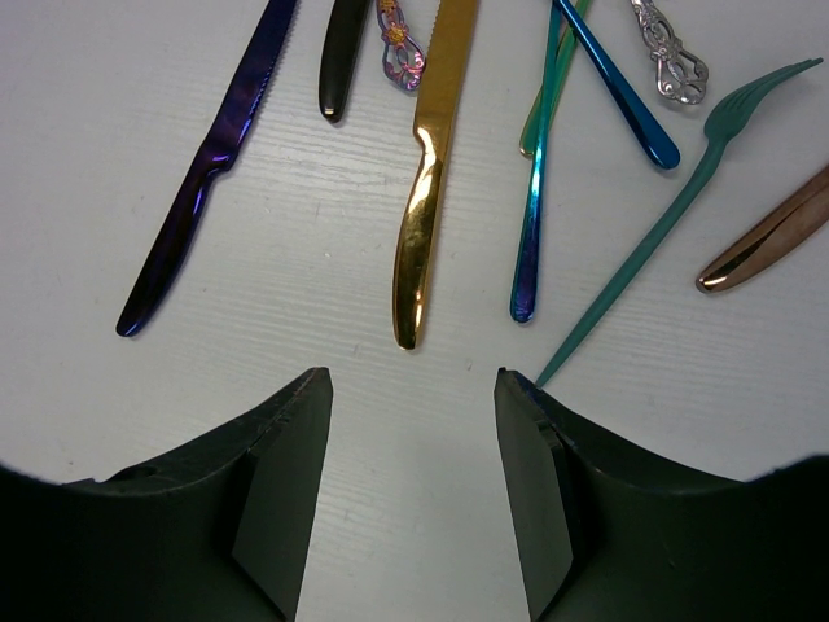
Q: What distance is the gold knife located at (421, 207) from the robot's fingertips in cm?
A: 11.2cm
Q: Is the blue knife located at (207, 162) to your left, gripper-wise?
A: yes
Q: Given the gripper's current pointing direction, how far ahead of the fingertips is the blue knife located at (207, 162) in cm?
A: 14.2cm
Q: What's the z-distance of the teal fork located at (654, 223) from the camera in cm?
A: 22.2cm
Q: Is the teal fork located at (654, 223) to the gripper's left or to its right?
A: right
